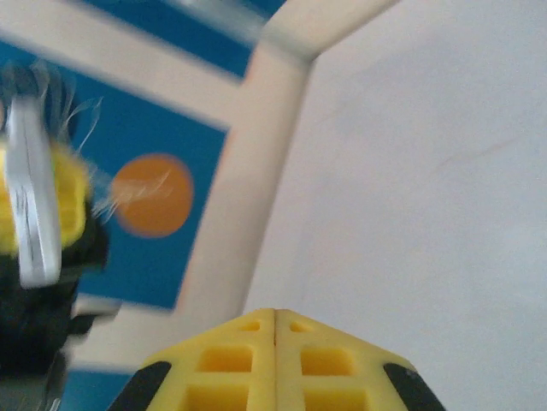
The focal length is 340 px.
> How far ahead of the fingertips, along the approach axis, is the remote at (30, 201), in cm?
10.5 centimeters or so.
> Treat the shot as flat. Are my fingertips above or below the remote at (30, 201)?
The fingertips appear below the remote at (30, 201) in the shot.
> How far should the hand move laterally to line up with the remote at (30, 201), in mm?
Around 144 millimeters left.
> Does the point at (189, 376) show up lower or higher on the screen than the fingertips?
In the 2D image, the point at (189, 376) appears lower than the fingertips.
